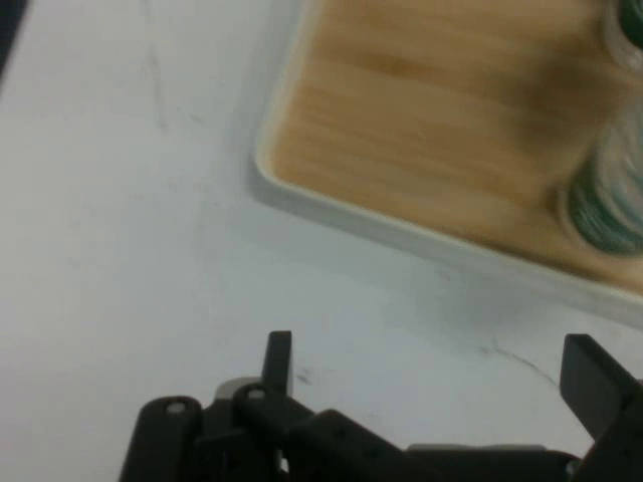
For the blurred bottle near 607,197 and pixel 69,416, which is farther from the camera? Of the blurred bottle near 607,197 and pixel 69,416, the one farther from the camera is pixel 69,416.
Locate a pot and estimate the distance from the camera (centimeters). I can't tell, because I don't see any pot.
